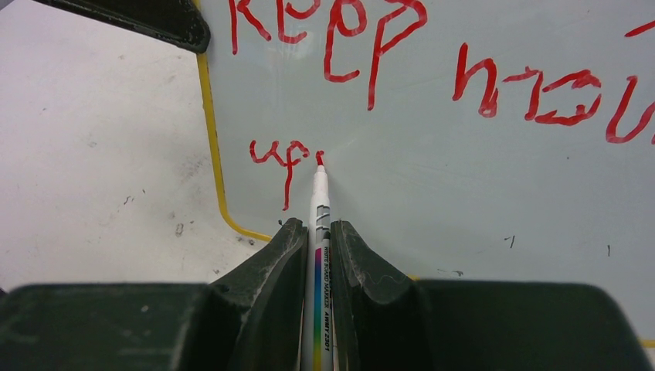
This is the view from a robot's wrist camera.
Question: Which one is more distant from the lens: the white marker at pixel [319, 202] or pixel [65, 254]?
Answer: pixel [65, 254]

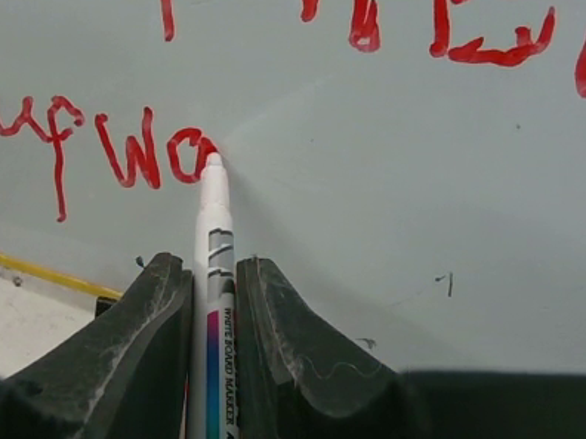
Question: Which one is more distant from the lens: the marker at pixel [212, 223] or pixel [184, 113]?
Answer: pixel [184, 113]

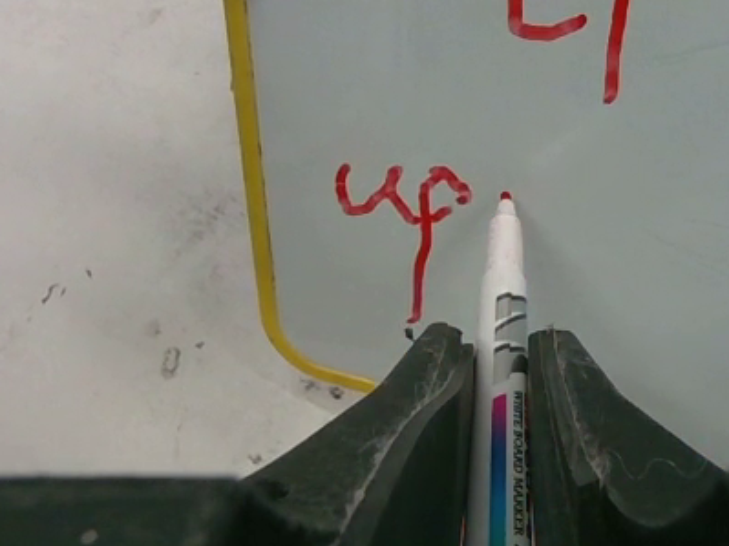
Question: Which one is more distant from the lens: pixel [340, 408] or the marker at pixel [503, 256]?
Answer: pixel [340, 408]

